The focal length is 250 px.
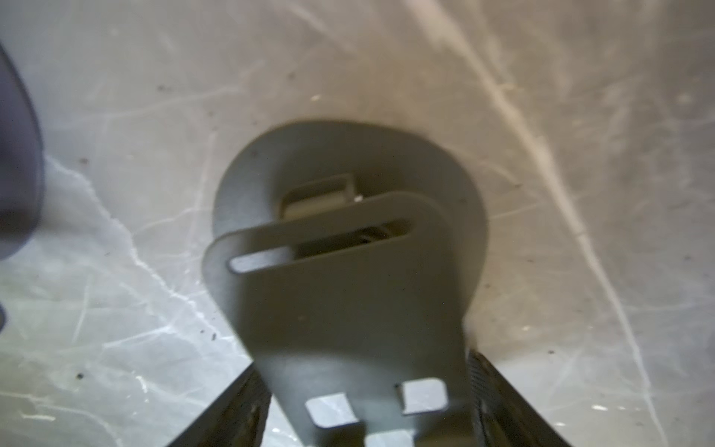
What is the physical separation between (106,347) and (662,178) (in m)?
0.186

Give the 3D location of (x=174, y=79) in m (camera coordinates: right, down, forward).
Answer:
(-0.045, -0.032, 0.060)

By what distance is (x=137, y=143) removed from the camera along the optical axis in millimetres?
65

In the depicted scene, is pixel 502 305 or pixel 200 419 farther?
pixel 502 305

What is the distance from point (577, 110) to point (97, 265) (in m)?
0.143

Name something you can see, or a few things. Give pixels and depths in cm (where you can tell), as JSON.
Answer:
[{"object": "marbled counter", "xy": [116, 194], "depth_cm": 7.0}, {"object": "phone stand", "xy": [339, 295]}]

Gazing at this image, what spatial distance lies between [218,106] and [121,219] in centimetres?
4.4

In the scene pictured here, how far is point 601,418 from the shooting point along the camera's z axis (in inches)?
4.36

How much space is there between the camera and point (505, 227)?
0.247 ft

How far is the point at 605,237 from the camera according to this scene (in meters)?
0.077

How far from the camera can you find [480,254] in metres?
0.079

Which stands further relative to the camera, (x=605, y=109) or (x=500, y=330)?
(x=500, y=330)

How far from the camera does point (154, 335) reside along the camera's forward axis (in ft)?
0.293

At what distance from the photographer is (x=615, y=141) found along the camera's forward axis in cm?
6.6

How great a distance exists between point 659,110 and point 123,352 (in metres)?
0.181

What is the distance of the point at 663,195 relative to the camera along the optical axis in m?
0.072

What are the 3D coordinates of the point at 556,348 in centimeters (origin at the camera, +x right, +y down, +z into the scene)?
(7.2, 4.3, 9.4)
